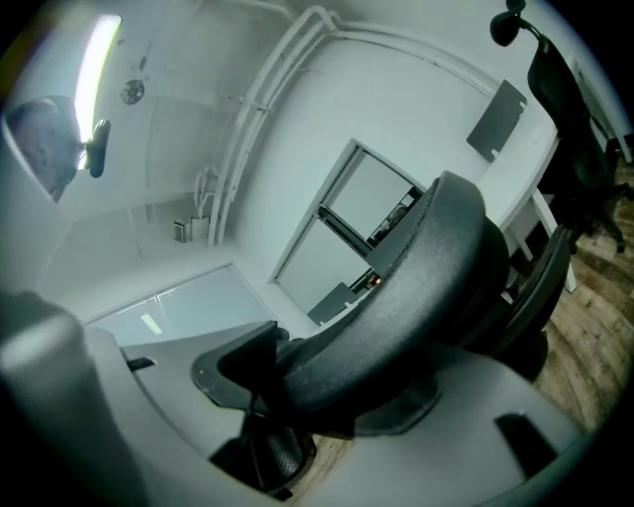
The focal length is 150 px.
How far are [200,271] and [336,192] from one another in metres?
2.047

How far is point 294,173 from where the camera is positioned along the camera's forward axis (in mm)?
1472

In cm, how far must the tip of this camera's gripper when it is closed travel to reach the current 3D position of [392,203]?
142.3

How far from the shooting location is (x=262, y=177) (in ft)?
5.658

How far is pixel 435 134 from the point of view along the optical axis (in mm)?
756

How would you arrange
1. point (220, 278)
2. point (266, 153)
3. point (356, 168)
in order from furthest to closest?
1. point (220, 278)
2. point (266, 153)
3. point (356, 168)

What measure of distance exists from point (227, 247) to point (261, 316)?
1.265 metres

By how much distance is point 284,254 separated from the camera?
193.6 centimetres

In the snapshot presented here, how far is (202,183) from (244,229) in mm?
889

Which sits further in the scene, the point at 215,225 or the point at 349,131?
the point at 215,225

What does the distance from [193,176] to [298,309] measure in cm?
258.4

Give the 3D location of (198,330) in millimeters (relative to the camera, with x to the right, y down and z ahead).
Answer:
(-1310, 889, 1293)

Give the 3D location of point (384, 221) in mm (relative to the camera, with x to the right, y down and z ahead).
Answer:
(646, -276, 1325)

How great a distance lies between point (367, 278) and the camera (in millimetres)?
1547

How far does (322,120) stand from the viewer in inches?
45.48

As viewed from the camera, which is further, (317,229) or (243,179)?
(243,179)

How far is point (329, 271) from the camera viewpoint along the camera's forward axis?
68.60 inches

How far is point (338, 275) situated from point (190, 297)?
6.027ft

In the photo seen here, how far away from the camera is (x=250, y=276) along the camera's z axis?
2137 mm

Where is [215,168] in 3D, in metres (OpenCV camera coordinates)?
(-1.244, -1.009, 1.505)

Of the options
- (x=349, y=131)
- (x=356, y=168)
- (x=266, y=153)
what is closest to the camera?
(x=349, y=131)

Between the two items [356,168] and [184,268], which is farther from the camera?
[184,268]

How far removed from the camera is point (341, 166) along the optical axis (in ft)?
4.352

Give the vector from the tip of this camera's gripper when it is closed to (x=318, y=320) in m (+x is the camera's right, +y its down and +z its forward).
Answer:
(0.033, 0.828, 1.674)

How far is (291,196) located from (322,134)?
0.706m

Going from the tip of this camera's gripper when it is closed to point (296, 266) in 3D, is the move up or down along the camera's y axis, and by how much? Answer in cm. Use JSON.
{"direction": "down", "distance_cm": 16.8}

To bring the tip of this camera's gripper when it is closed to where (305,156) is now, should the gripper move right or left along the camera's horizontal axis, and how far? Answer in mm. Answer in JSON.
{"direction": "left", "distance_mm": 101}
